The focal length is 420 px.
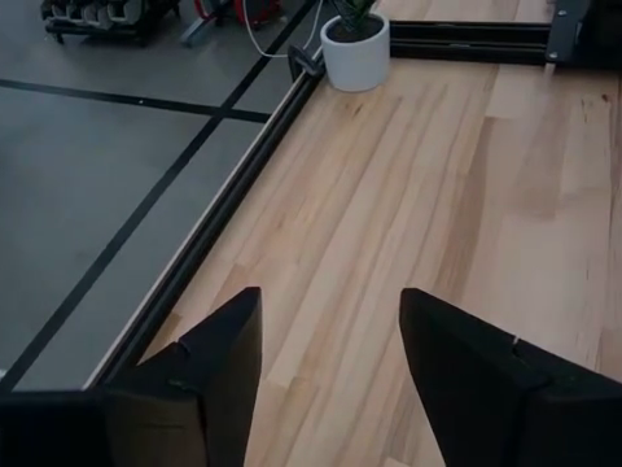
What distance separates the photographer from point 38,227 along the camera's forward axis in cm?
183.1

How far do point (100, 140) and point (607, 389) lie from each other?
246.3cm

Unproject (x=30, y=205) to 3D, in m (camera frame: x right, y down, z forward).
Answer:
(-1.339, -0.133, 1.938)

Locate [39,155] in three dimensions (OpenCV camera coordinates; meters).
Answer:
(-1.460, -0.421, 2.187)

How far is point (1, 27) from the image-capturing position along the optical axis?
11.160 feet

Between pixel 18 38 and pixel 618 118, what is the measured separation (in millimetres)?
4058

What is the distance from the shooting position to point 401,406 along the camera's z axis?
0.347m

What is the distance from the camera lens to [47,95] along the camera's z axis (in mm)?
2577

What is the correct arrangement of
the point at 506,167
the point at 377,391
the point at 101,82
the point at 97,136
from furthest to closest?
1. the point at 101,82
2. the point at 97,136
3. the point at 506,167
4. the point at 377,391

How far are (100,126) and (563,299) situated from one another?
2.425m

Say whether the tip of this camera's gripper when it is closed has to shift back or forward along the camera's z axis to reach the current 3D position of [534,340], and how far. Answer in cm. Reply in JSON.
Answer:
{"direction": "forward", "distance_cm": 25.1}

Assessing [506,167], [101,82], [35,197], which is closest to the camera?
[506,167]

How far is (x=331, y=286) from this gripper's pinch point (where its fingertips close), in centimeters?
32.0

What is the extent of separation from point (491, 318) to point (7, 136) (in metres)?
2.830

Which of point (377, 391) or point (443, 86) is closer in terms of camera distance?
point (377, 391)

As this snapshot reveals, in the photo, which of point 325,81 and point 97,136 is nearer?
point 325,81

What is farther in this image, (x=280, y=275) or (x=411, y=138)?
(x=411, y=138)

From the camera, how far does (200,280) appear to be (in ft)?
1.513

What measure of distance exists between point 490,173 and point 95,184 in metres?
1.927

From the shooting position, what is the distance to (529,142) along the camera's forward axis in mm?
498

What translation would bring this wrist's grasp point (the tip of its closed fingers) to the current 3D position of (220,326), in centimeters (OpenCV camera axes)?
(-2.3, -0.2, -2.9)

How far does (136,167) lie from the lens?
197.8 centimetres

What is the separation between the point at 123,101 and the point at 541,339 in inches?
99.50

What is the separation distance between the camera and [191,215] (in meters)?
1.713

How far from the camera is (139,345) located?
1.349 feet

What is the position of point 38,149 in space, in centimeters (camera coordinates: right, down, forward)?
(-148.7, -45.5, 221.6)

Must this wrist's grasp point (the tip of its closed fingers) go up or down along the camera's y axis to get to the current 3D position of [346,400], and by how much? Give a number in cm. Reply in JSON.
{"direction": "down", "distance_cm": 12.2}
